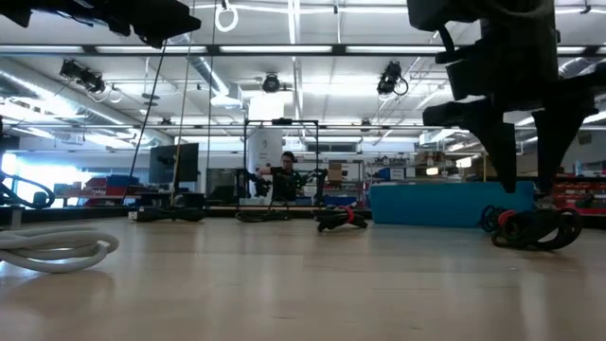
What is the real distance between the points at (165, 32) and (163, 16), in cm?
5.9
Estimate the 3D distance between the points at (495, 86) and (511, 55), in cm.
2.3
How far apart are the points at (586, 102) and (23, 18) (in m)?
0.591
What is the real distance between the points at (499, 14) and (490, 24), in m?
0.011
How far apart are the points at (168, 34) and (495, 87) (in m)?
0.381
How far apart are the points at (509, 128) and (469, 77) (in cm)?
10.8
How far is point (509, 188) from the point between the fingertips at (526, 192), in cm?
1.4
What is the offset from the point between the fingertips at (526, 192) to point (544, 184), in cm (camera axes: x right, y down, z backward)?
0.3, -0.9, 1.7
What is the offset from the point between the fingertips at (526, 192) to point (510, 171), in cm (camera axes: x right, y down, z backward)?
-0.7, -1.9, -1.2
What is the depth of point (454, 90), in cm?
25.9
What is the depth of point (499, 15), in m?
0.272
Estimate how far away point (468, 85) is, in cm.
24.8
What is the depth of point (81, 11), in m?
0.358
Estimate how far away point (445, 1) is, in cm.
24.2
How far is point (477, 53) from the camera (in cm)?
28.7
